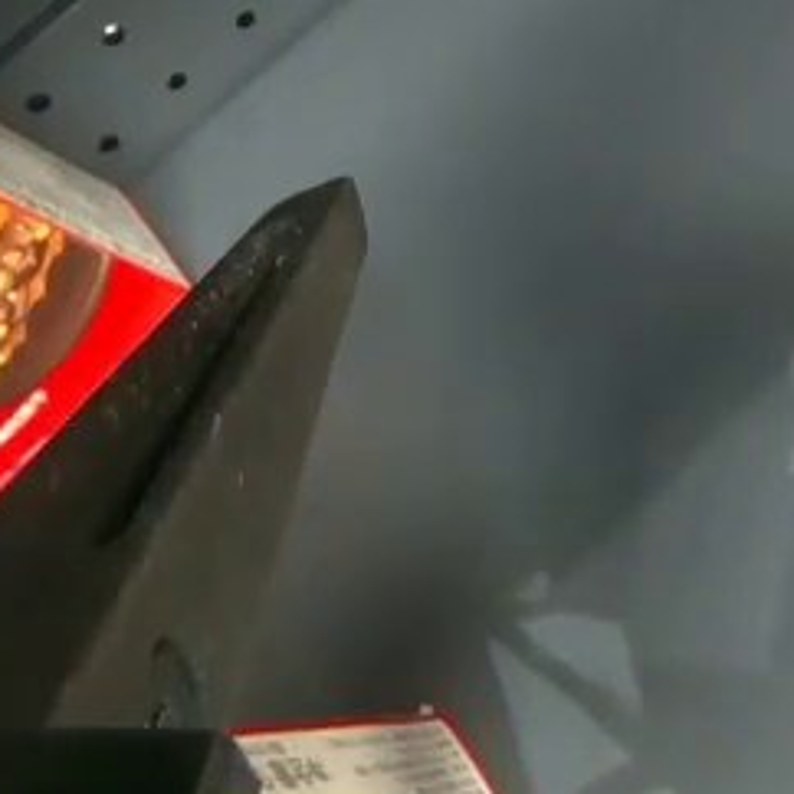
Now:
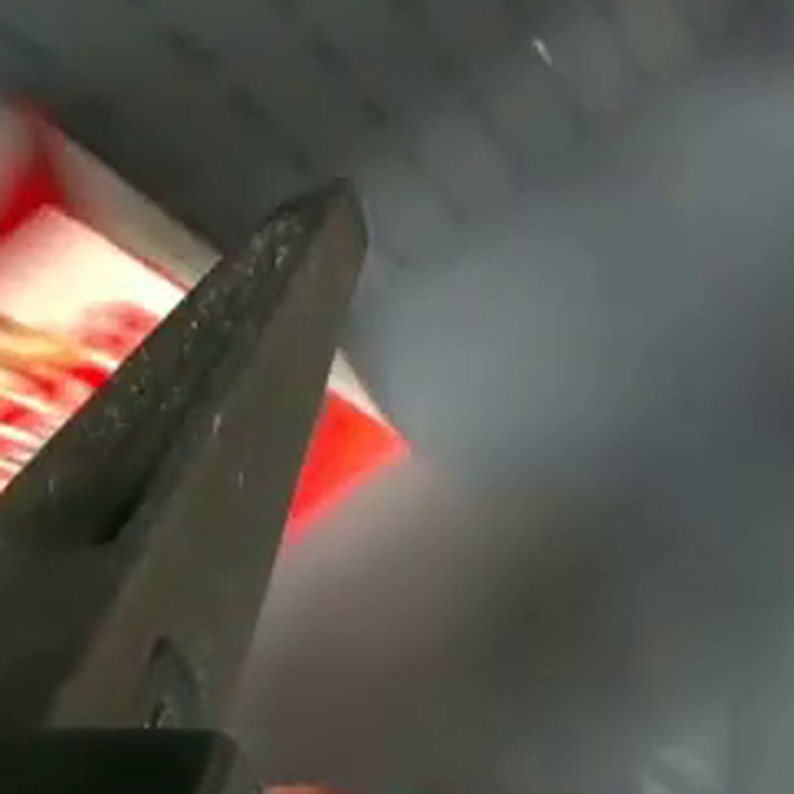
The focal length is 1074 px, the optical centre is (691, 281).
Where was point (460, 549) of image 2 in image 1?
hidden
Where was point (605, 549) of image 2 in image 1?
[456, 401]
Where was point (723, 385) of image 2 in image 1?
[580, 202]
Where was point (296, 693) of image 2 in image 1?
hidden
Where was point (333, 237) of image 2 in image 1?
on the gripper
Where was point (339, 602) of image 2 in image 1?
hidden
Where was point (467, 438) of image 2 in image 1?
hidden
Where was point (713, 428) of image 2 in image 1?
[571, 252]
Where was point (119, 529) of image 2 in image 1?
on the gripper
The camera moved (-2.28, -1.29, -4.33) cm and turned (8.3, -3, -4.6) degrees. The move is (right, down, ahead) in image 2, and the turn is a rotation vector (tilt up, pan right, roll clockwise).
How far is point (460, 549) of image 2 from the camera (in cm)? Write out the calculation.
In image 1: hidden, so can't triangulate
Depth: about 30.6 cm
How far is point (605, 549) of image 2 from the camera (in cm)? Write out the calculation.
In image 1: (456, 401)
Lens distortion: small
Corrected for the turn = (456, 401) rotated by (-8.3, 3, 4.6) degrees = (494, 542)
Parallax in x = 494 - 605 = -111 px
Pixels from centre = 494 - 691 = -197 px
Depth = (focal length * move right - pixels from centre * move ahead) / parallax = (1074 * (-2.28) - (-197) * (-4.33)) / (-111) = (-2448.72 - 853.01) / (-111) = -3301.73 / (-111) = 29.7 cm
